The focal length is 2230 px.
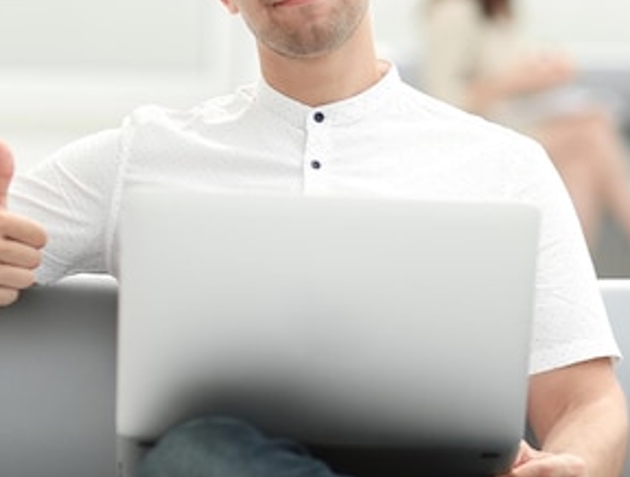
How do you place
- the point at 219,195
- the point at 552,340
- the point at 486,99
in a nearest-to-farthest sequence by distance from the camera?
the point at 219,195 < the point at 552,340 < the point at 486,99

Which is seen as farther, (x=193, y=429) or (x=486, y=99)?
(x=486, y=99)

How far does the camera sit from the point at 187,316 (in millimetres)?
1992

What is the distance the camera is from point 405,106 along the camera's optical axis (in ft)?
8.14

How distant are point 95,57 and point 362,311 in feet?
28.1

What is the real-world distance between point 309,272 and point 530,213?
0.20 metres

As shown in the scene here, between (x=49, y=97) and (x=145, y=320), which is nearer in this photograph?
(x=145, y=320)

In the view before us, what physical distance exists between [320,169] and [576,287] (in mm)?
315

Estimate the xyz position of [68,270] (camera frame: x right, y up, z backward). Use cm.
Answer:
(-27, -4, -250)

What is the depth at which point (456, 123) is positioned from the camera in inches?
97.1

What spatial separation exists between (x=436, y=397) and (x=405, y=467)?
0.11 metres

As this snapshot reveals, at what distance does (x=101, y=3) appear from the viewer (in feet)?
34.1

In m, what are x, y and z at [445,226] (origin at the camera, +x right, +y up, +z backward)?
(0.12, 0.01, -1.97)

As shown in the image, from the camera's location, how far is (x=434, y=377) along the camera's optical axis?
6.54 ft

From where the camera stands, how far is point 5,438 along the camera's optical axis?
2.48 meters

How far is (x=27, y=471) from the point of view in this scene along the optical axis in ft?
8.17

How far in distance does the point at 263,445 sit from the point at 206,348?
100 millimetres

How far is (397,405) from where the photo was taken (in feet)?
6.59

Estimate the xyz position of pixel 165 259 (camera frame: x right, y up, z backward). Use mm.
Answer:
(-132, -18, -1979)

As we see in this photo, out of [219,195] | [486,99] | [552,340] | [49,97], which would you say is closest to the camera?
[219,195]

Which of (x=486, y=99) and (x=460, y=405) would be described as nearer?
(x=460, y=405)

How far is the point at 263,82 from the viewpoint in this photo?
8.10 ft

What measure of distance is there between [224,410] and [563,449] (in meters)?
0.40
